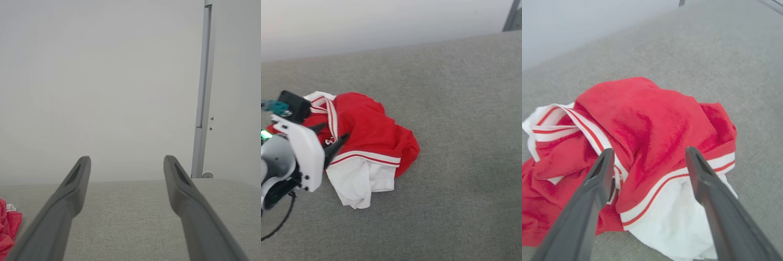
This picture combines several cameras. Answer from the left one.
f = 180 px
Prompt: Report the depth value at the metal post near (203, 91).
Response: 63.8 cm

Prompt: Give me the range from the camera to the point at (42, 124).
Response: 59.0 cm

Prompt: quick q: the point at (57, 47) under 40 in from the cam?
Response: yep

